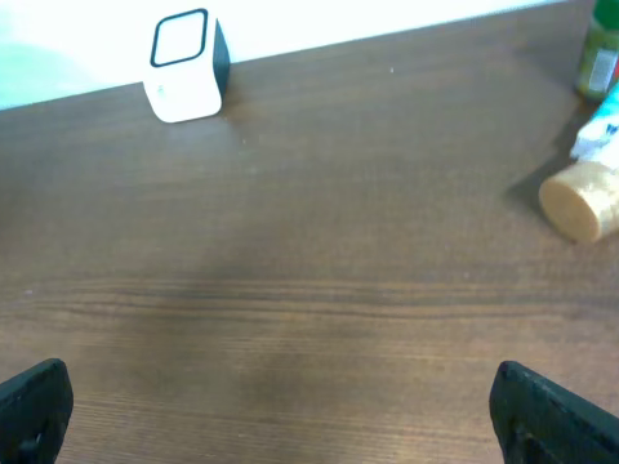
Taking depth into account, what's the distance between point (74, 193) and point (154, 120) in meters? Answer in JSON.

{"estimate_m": 0.143}

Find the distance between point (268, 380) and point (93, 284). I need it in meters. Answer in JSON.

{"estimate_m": 0.195}

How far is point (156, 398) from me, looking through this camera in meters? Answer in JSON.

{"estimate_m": 0.273}

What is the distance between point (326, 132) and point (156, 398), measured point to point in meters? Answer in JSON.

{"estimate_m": 0.294}

